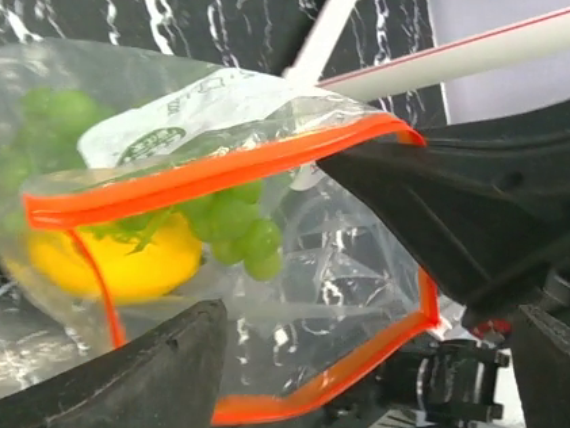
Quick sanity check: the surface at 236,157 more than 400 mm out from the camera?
No
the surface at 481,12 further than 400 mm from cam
Yes
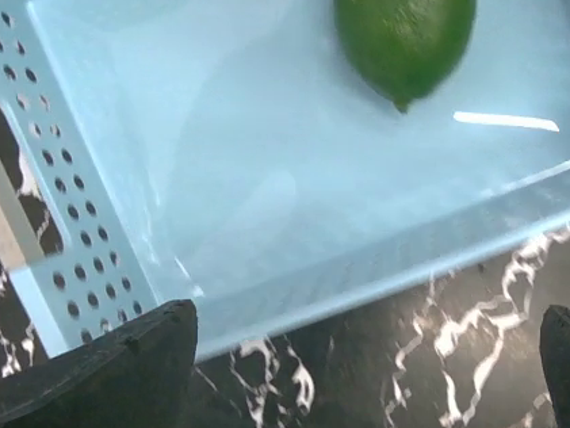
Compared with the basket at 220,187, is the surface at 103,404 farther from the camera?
No
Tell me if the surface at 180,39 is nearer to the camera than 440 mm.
Yes
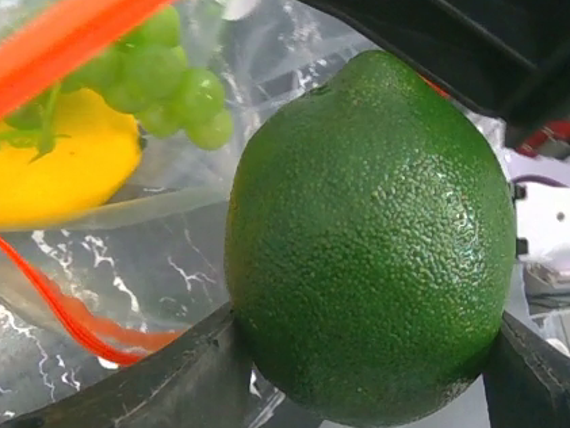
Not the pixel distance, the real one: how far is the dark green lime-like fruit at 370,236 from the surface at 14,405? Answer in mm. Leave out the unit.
300
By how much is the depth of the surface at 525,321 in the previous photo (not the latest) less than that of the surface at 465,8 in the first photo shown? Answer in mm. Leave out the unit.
445
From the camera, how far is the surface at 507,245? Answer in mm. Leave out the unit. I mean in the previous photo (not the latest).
225
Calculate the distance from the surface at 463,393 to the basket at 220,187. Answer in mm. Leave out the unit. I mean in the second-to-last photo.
181
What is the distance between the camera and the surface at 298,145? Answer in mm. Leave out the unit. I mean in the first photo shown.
183
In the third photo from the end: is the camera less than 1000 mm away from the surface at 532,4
Yes
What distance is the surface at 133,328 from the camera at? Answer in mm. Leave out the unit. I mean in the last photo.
387
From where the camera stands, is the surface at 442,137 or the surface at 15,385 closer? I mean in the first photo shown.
surface at 442,137
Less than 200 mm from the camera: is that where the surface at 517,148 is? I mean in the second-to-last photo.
No
